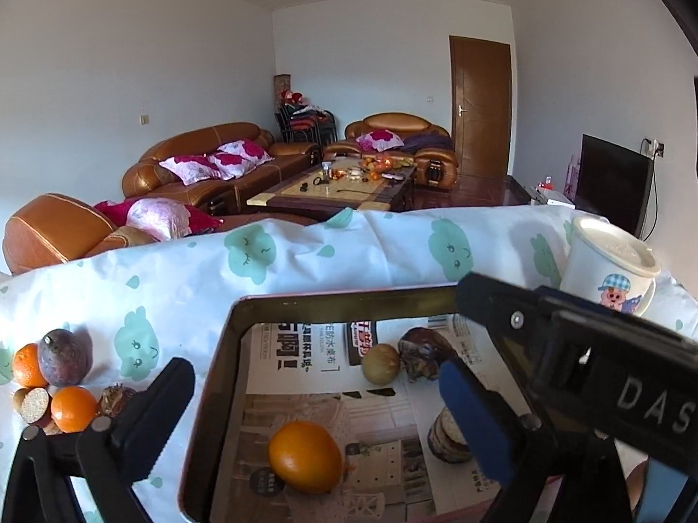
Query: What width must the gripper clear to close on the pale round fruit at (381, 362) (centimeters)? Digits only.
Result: 2.5
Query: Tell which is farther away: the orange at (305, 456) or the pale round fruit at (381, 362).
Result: pale round fruit
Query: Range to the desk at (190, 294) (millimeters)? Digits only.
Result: 222
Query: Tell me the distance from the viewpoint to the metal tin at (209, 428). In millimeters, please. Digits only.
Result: 131
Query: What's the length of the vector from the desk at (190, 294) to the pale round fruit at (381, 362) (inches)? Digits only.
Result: 6.1
